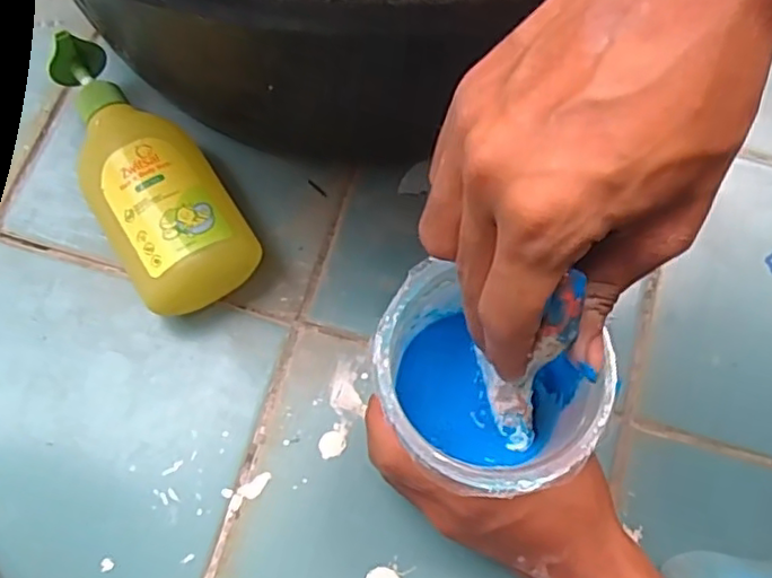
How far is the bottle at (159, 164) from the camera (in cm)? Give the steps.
Endpoints: (53, 35), (219, 298)
Real size ≈ 18.9 cm
Size in pixels = sqrt((219 - 53)^2 + (298 - 35)^2) = 311 px
Focal length ≈ 700 px
Depth = focal length * real size / size in pixels = 700 * 18.9 / 311 = 42.5 cm
